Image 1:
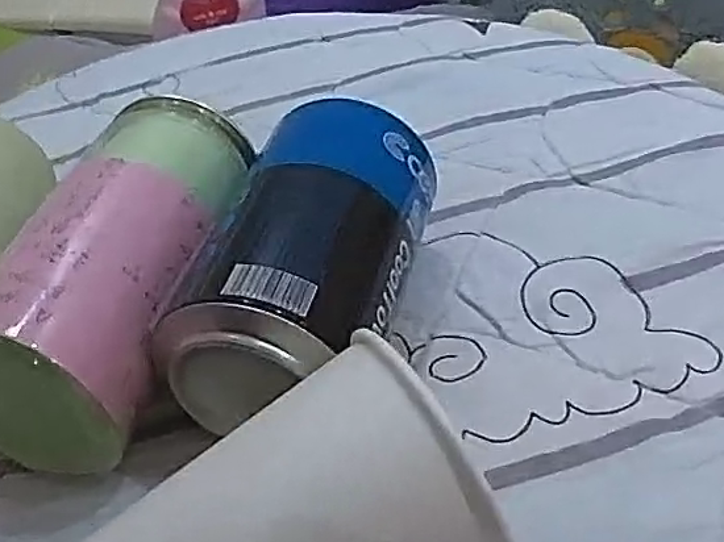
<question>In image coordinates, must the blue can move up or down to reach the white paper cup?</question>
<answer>down</answer>
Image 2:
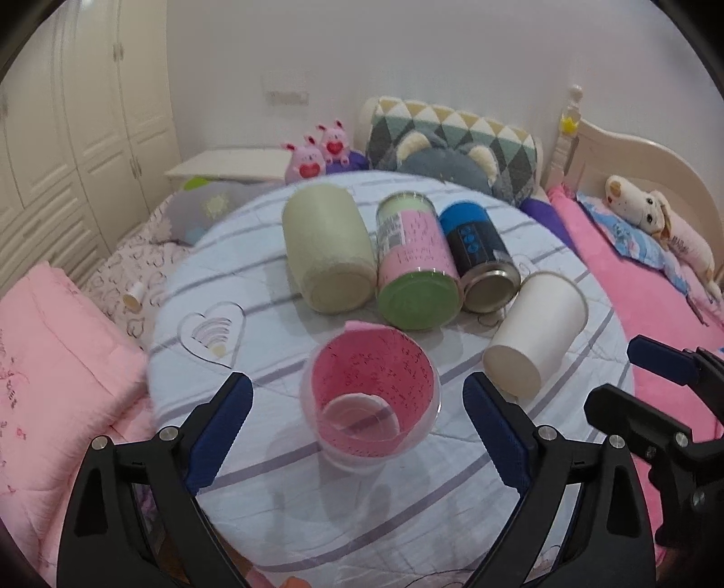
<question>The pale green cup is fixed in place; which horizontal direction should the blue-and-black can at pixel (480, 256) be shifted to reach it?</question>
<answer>left</answer>
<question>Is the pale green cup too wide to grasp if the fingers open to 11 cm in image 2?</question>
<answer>nope</answer>
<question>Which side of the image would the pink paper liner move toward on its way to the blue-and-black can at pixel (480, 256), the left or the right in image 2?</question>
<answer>right</answer>
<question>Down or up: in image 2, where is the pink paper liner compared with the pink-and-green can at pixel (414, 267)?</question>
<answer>down</answer>
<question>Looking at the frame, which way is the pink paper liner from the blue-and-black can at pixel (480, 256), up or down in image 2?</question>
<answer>down</answer>
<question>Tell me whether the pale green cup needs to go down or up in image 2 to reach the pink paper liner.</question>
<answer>down</answer>
